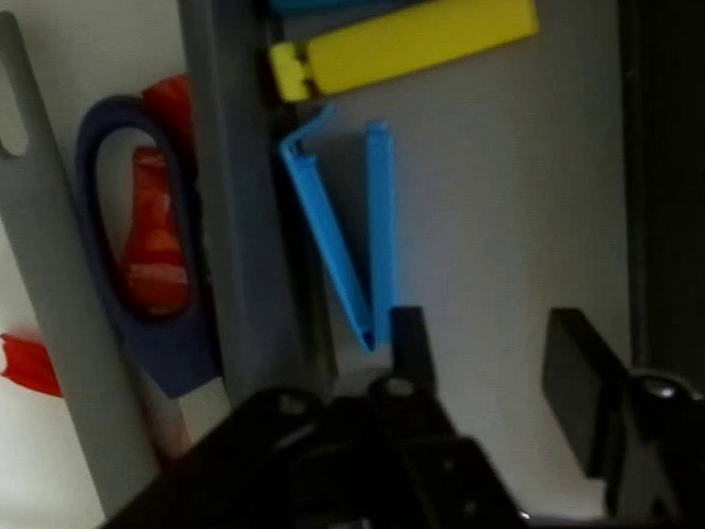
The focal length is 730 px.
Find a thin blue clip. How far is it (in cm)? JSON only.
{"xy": [381, 215], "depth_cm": 17.7}
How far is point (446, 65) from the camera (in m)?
0.184
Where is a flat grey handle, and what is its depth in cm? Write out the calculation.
Location: (57, 264)
Opposite edges: (20, 273), (82, 253)
Span in pixels = √((82 - 20)² + (273 - 253)²) = 65 px
Real span ≈ 1.7 cm
Depth = focal length · real span / span in pixels = 730 · 1.7 / 65 = 19.1 cm
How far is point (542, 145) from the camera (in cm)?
18.9
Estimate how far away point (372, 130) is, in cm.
17.5
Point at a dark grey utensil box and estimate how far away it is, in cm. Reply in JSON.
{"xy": [235, 215], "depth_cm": 15.1}
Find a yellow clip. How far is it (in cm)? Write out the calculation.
Location: (421, 37)
Opposite edges: (277, 79), (533, 3)
Span in pixels = √((533 - 277)² + (79 - 3)²) = 267 px
Real span ≈ 6.2 cm
Depth = focal length · real span / span in pixels = 730 · 6.2 / 267 = 17.0 cm
